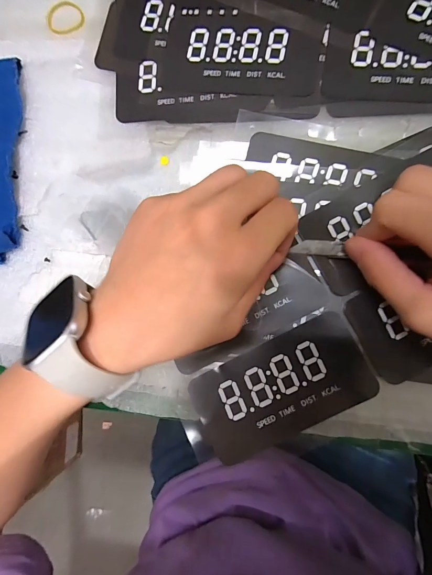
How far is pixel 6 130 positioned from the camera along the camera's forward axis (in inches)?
9.32

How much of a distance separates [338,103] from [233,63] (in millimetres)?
80

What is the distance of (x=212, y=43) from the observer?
0.22 meters

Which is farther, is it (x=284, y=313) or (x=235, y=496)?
(x=235, y=496)

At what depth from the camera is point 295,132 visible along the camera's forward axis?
0.21 metres

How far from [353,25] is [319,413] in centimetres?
26.1

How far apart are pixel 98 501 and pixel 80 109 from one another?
120.3cm

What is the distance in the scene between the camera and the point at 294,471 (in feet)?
1.14

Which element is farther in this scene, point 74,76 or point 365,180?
point 74,76

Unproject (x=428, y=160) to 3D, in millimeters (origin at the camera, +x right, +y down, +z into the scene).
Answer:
(138, -83, 200)

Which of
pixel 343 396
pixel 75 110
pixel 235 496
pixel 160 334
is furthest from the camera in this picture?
pixel 235 496

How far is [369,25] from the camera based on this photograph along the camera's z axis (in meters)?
0.21

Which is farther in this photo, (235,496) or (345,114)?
(235,496)

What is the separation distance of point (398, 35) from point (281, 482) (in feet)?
1.33

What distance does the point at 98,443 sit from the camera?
3.374 feet

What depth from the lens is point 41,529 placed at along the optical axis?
0.98m

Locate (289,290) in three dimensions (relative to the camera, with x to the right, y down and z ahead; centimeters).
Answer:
(4.9, 0.2, 20.5)

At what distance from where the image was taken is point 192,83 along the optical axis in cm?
22.3

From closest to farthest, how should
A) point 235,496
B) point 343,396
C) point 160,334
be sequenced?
point 160,334 → point 343,396 → point 235,496

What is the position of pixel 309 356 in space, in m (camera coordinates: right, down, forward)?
(0.060, 0.045, 0.198)

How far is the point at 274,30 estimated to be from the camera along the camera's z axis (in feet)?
0.71

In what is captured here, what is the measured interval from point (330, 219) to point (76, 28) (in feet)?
0.81

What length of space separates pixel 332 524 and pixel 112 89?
0.44 meters
